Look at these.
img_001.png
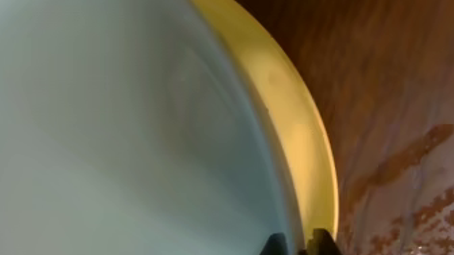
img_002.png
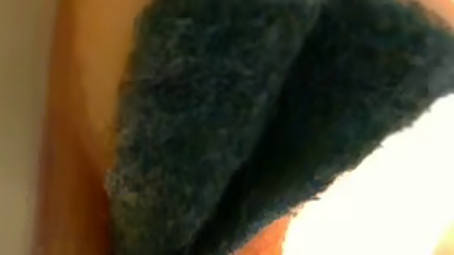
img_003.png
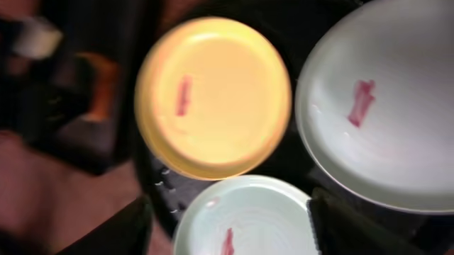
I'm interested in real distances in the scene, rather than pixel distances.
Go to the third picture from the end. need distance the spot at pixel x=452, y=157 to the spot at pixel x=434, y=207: Measured in 3D, the distance from the spot at pixel x=452, y=157 to the spot at pixel x=434, y=207 is 2.1 centimeters.
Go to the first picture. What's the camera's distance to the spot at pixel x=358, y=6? The distance between the lens and the spot at pixel x=358, y=6 is 14.9 centimeters.
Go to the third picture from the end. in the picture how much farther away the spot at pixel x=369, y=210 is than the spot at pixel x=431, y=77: The spot at pixel x=369, y=210 is farther from the camera than the spot at pixel x=431, y=77 by 2.3 centimeters.
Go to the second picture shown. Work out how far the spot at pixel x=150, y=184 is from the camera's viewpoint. The spot at pixel x=150, y=184 has a depth from the camera of 9.6 centimeters.
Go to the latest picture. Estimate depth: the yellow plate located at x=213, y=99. The yellow plate located at x=213, y=99 lies at roughly 28.1 centimeters from the camera.
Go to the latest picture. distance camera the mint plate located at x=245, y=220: The camera sees the mint plate located at x=245, y=220 at a depth of 26.6 centimeters.
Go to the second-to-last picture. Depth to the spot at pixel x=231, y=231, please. The spot at pixel x=231, y=231 has a depth from the camera of 10.8 centimeters.
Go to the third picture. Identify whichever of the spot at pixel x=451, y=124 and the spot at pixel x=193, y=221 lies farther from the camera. Ranking the spot at pixel x=451, y=124 and the spot at pixel x=193, y=221 by depth, the farther comes out as the spot at pixel x=193, y=221.
